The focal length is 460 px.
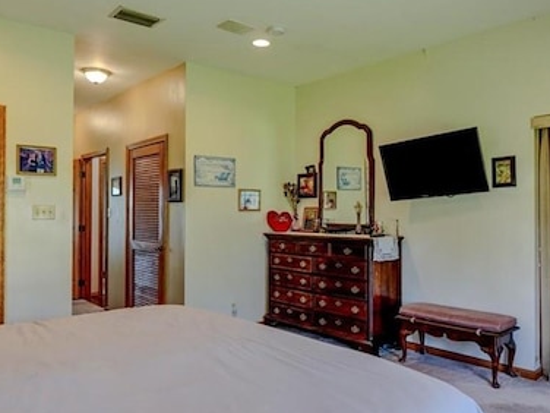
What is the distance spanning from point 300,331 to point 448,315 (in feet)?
5.82

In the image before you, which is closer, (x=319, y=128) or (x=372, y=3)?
(x=372, y=3)

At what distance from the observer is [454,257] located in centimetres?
388

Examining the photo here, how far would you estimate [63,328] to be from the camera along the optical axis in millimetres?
2149

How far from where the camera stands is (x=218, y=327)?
6.95 ft

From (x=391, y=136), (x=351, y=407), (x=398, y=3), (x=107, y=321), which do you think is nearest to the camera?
(x=351, y=407)

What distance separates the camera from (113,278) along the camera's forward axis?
239 inches

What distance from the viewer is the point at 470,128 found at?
12.2ft

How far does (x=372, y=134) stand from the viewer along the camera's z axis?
458 cm

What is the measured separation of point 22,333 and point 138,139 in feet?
12.2

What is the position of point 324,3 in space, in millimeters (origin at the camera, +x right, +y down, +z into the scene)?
(358, -1442, 3266)

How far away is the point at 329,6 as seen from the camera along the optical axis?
10.9ft

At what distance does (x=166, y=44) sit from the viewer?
4183 mm

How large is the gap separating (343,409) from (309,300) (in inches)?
130

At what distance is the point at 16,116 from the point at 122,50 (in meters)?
1.15

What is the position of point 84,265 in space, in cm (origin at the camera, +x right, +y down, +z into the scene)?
(-275, 86, 699)

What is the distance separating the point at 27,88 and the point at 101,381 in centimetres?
305

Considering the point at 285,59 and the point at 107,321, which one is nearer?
the point at 107,321

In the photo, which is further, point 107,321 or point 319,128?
point 319,128

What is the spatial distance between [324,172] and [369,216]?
2.63 ft

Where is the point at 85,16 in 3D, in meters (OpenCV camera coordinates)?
(-1.41, -1.42, 3.60)

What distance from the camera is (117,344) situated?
1860mm

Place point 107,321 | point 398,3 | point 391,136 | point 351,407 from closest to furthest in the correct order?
point 351,407 → point 107,321 → point 398,3 → point 391,136
